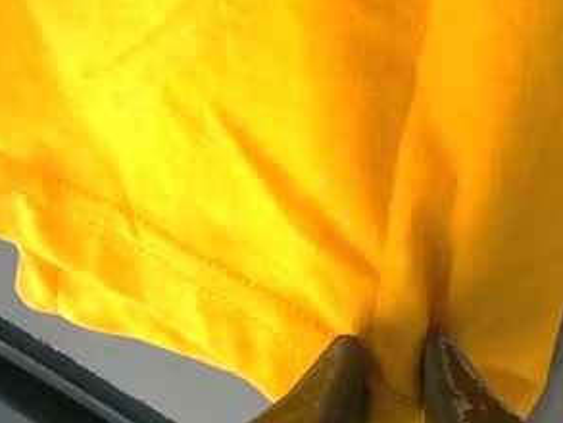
further back: pixel [560, 337] or pixel [135, 308]:
pixel [135, 308]
pixel [273, 383] camera range:
17.0 centimetres
depth to pixel [446, 400]:
10.3 centimetres
estimated depth of pixel [24, 281]:
20.2 centimetres
